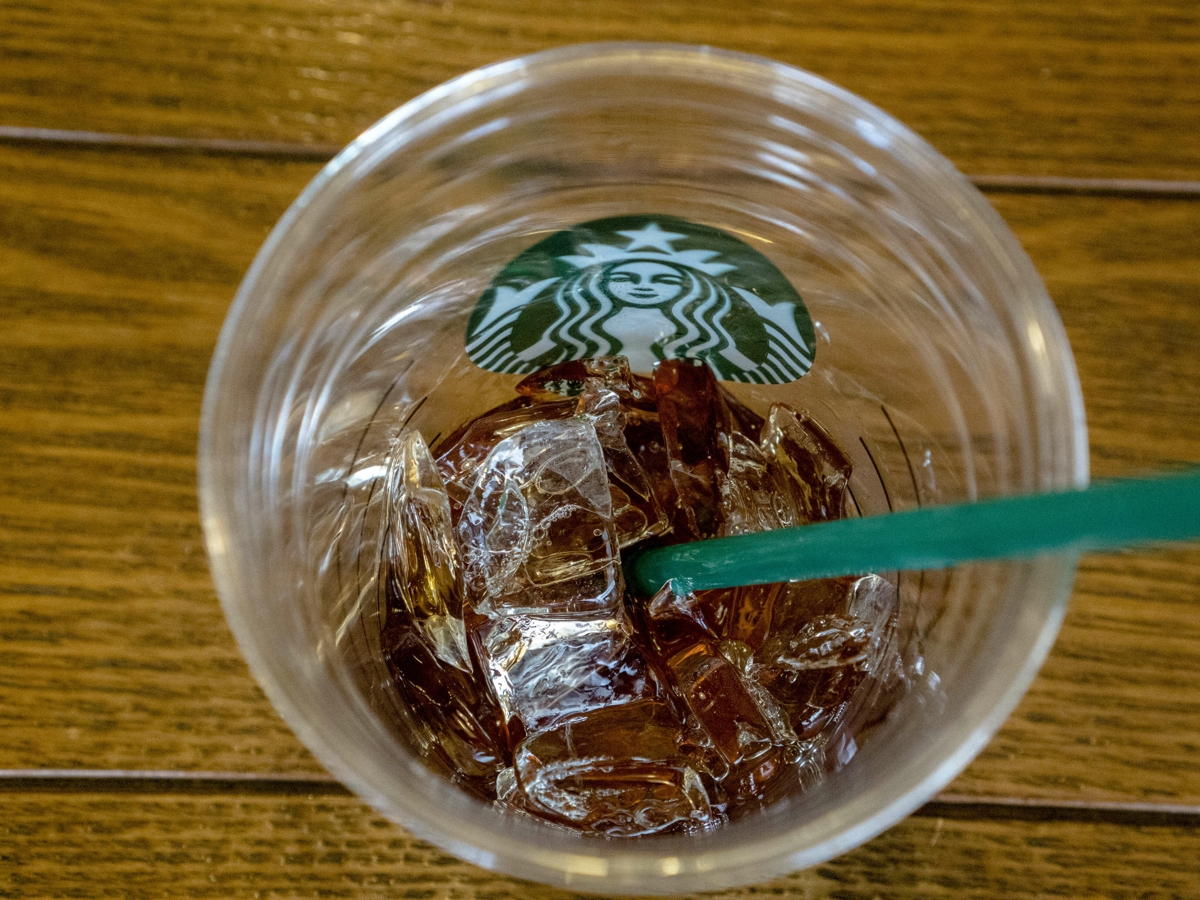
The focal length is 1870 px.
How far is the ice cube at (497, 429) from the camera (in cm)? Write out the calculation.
Endpoints: (450, 504), (576, 400)
True size ≈ 2.5 cm
Size in the image = √((576 - 450)² + (504 - 400)²) = 163 px
Depth = focal length × true size / size in the image = 1870 × 2.5 / 163 = 28.7 cm
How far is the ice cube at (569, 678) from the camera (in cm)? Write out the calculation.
Endpoints: (491, 686), (635, 643)
True size ≈ 2.3 cm
Size in the image = √((635 - 491)² + (686 - 643)²) = 150 px
Depth = focal length × true size / size in the image = 1870 × 2.3 / 150 = 28.7 cm
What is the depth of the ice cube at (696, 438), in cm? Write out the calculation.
Endpoints: (677, 358), (714, 535)
True size ≈ 2.8 cm
Size in the image = √((714 - 677)² + (535 - 358)²) = 181 px
Depth = focal length × true size / size in the image = 1870 × 2.8 / 181 = 28.9 cm
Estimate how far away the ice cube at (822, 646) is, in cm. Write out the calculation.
Endpoints: (868, 575), (801, 738)
True size ≈ 2.6 cm
Size in the image = √((868 - 801)² + (738 - 575)²) = 176 px
Depth = focal length × true size / size in the image = 1870 × 2.6 / 176 = 27.6 cm
